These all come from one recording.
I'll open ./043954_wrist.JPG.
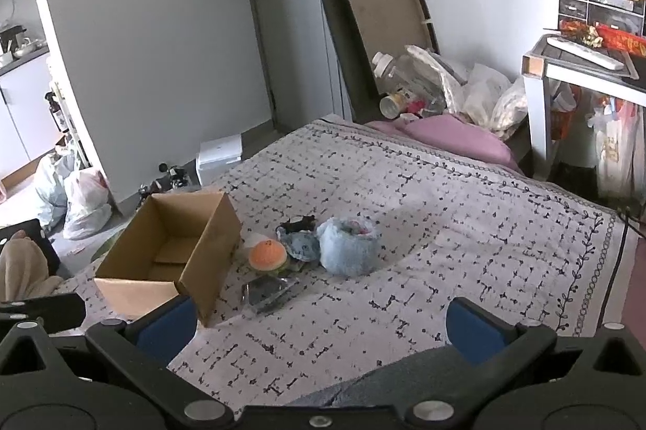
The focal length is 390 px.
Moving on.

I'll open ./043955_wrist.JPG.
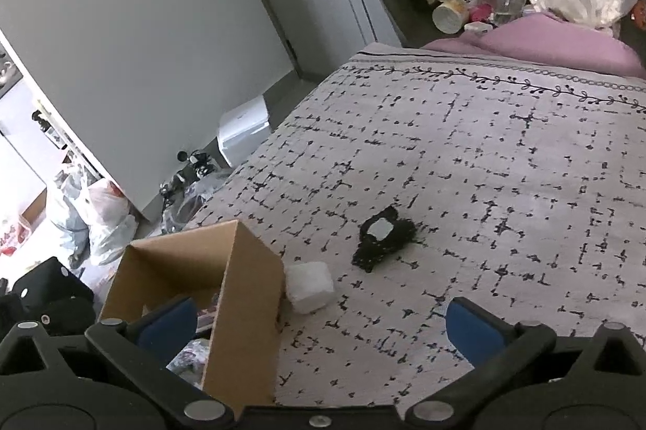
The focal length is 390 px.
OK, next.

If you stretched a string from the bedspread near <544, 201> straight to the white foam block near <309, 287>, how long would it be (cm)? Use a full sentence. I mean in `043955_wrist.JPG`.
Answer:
Taking depth into account, the bedspread near <544, 201> and the white foam block near <309, 287> are 23.2 centimetres apart.
